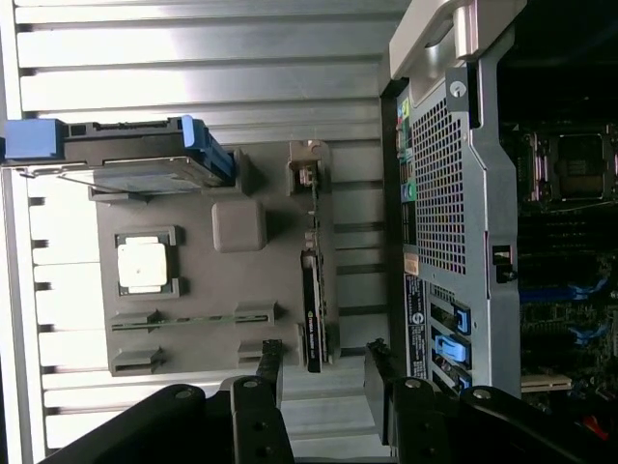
Please estimate how far the gpu at x=311, y=290 lies from the spot at pixel x=236, y=111.
[1] 48.7 cm
[2] 30.3 cm
[3] 11.7 cm
[4] 18.8 cm
=> [4]
Please estimate how far the spot at pixel x=140, y=257 lies from the spot at pixel x=21, y=168.
[1] 14.3 cm
[2] 9.6 cm
=> [1]
Please estimate how far the spot at pixel x=438, y=222 lies from the spot at pixel x=49, y=124.
[1] 24.0 cm
[2] 50.5 cm
=> [1]
Please estimate how far the spot at pixel x=522, y=67 lies from the spot at pixel x=532, y=186.
[1] 41.0 cm
[2] 10.8 cm
[3] 79.6 cm
[4] 21.1 cm
=> [2]
